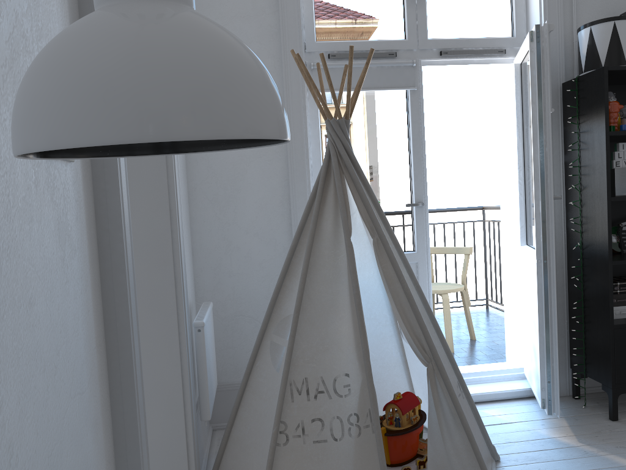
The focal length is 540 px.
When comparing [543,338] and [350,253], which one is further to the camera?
[543,338]

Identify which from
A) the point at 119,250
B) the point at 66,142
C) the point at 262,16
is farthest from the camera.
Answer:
the point at 262,16

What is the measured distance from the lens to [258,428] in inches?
80.2

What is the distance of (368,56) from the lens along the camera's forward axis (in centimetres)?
205

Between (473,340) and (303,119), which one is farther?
(473,340)

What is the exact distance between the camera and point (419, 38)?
9.58 ft

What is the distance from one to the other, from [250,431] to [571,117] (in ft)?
7.00

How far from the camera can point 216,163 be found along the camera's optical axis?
2714mm

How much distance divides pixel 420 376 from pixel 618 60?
5.74 ft

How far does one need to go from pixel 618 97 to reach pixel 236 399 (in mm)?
2480

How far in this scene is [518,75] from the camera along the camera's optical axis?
295cm

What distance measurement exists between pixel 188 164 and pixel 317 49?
0.91m

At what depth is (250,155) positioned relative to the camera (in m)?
2.73

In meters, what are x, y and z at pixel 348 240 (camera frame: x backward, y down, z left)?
(-1.95, 0.00, -0.13)

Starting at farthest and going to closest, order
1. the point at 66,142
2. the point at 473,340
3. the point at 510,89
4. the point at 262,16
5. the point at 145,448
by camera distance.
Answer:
the point at 473,340 > the point at 510,89 > the point at 262,16 > the point at 145,448 > the point at 66,142

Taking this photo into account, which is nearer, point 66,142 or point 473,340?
point 66,142

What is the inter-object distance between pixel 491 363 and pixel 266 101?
11.4ft

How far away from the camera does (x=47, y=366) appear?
77cm

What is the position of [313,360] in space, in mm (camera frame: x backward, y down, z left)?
(-1926, 428, -1)

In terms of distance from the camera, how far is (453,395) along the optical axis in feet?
6.24

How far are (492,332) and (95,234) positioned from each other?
12.5ft

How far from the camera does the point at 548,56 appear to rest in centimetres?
241

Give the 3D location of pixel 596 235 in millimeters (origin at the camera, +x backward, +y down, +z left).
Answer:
(-2637, -20, -1378)
